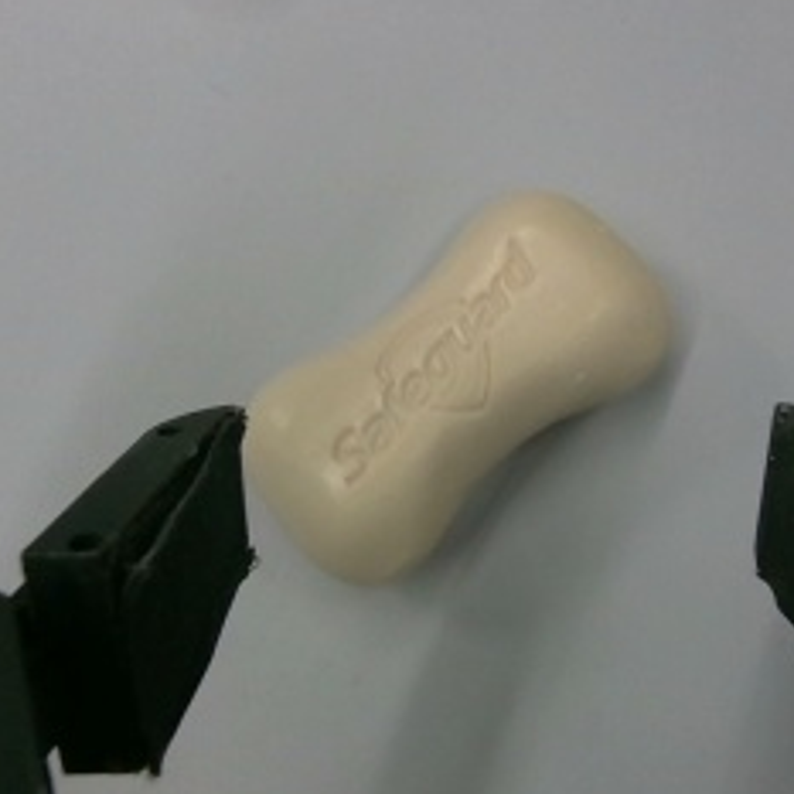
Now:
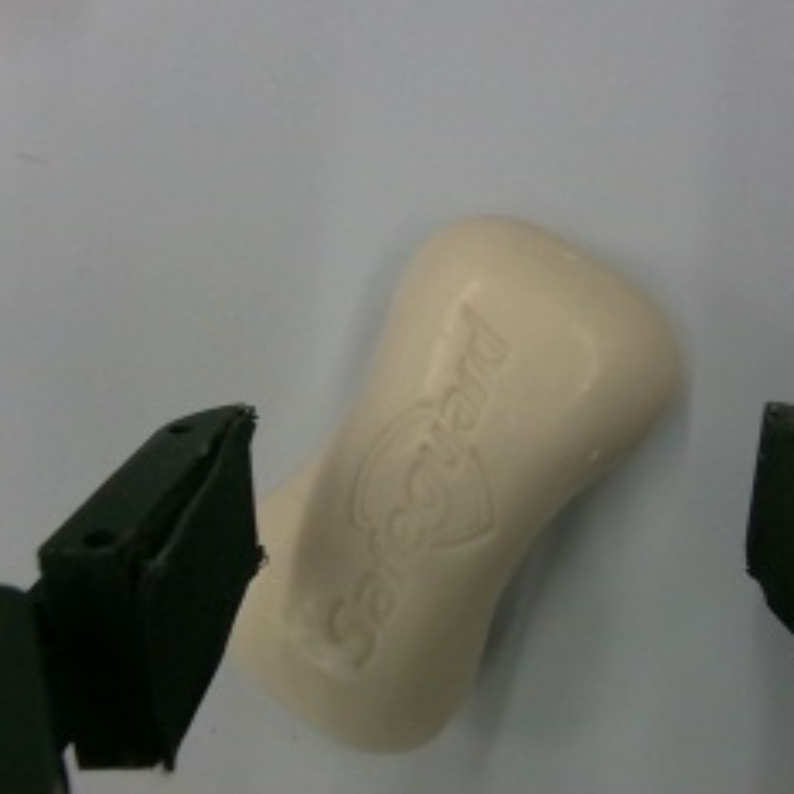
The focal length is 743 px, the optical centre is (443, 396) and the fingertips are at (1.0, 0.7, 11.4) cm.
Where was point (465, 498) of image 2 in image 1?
[469, 377]
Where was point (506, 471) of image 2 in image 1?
[507, 366]
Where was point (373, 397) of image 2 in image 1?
[425, 290]
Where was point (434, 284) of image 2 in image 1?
[494, 223]
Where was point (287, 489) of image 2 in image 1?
[340, 346]
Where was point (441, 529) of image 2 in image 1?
[443, 396]
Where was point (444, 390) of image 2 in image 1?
[477, 294]
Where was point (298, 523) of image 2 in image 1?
[338, 366]
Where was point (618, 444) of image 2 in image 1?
[605, 380]
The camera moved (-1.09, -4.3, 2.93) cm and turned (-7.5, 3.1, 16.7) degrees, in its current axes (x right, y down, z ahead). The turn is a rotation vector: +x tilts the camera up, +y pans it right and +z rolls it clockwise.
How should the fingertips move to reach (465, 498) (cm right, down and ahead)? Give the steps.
In image 1: (469, 377)
Lens distortion: small
With the camera's turn undone = (469, 377) rotated by (7.5, -3.1, -16.7) degrees = (409, 279)
Parallax in y = 279 - 498 = -219 px
Pixels from centre = 279 - 396 = -117 px
Depth = (focal length × move down - pixels from centre × move ahead) / parallax = (743 × (-4.3) - (-117) × 2.93) / (-219) = (-3194.9 - (-342.81)) / (-219) = -2852.09 / (-219) = 13.0 cm
Right of the camera = (x - centre x) × depth / focal length = (465 - 443) × 13.0 / 743 = 0.4 cm
Down from the camera = (y - centre y) × depth / focal length = (498 - 396) × 13.0 / 743 = 1.8 cm
Offset = (right, down, depth) - fingertips = (0.4, 1.8, 13.0) - (1.0, 0.7, 11.4) = (-0.6, 1.1, 1.6) cm
Between the fingers? maybe
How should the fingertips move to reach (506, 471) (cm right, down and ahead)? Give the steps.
In image 1: (507, 366)
Lens distortion: small
With the camera's turn undone = (507, 366) rotated by (7.5, -3.1, -16.7) degrees = (442, 257)
Parallax in y = 257 - 471 = -214 px
Pixels from centre = 257 - 396 = -139 px
Depth = (focal length × move down - pixels from centre × move ahead) / parallax = (743 × (-4.3) - (-139) × 2.93) / (-214) = (-3194.9 - (-407.27)) / (-214) = -2787.63 / (-214) = 13.0 cm
Right of the camera = (x - centre x) × depth / focal length = (506 - 443) × 13.0 / 743 = 1.1 cm
Down from the camera = (y - centre y) × depth / focal length = (471 - 396) × 13.0 / 743 = 1.3 cm
Offset = (right, down, depth) - fingertips = (1.1, 1.3, 13.0) - (1.0, 0.7, 11.4) = (0.1, 0.6, 1.6) cm
Between the fingers? maybe
